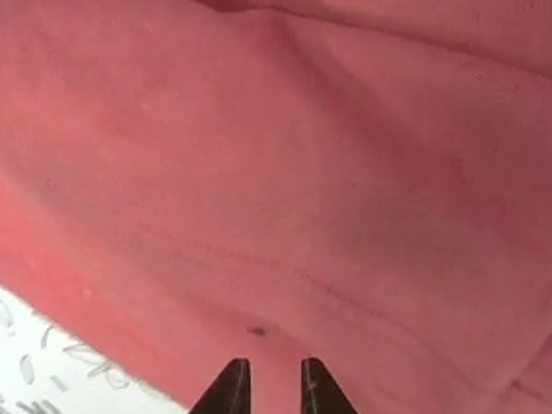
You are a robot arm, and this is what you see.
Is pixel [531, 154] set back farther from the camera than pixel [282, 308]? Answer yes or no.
no
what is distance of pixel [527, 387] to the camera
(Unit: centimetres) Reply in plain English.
It's about 18.3 centimetres away.
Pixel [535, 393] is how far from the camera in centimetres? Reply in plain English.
It's about 18.4 centimetres away.
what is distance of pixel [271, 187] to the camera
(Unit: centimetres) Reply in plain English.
17.2 centimetres.
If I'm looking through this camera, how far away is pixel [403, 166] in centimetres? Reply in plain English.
It's 16.8 centimetres away.
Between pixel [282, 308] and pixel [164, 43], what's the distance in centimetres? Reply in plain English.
Around 7.0 centimetres.
